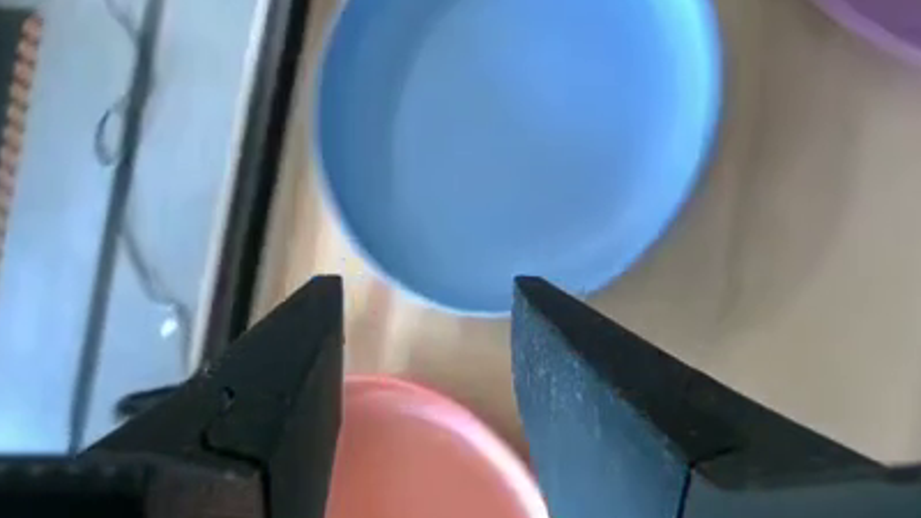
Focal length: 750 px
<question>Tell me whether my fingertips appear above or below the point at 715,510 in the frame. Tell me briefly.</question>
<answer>The fingertips appear above the point at 715,510 in the frame.</answer>
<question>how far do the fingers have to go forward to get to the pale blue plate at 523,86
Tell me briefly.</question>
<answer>Looks like 25.4 centimeters.</answer>
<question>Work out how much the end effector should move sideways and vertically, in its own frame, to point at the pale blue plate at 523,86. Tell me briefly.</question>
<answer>Shift 6.3 centimeters right and 2.3 centimeters down.</answer>
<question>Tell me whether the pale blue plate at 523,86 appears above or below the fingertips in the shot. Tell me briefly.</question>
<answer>The pale blue plate at 523,86 appears above the fingertips in the shot.</answer>
